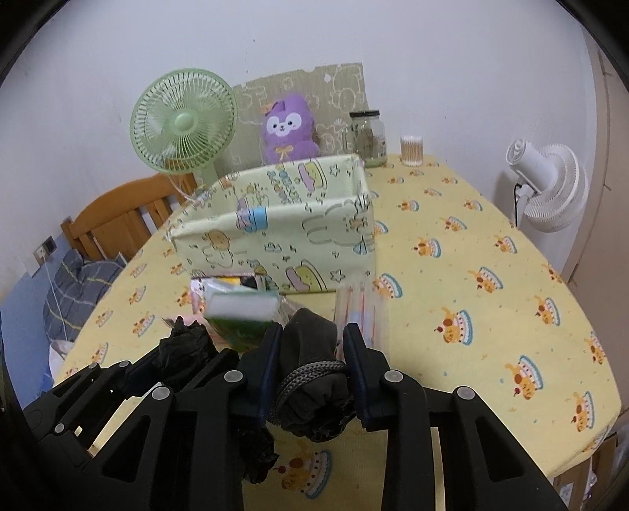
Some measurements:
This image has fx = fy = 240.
Please tell me the depth of the dark grey drawstring pouch near (310, 394) as seen from the camera. Give it in cm. -> 8.5
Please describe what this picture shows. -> A robotic gripper holds a bundle of dark fabric above a table with a yellow cartoon-print cover, on which stand a printed fabric bin, a green fan, a purple plush toy and a glass jar.
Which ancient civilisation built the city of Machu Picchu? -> The Inca civilisation
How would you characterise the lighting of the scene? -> Bright and fairly even
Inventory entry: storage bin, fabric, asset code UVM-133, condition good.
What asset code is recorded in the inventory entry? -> UVM-133
I want to know how far the dark grey drawstring pouch near (310, 394) is from the surface at (422, 302). Give it in cm. -> 16.3
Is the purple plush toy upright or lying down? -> Upright
Give the depth of the surface at (416, 255) relative to the camera. Give it in cm. -> 26.2
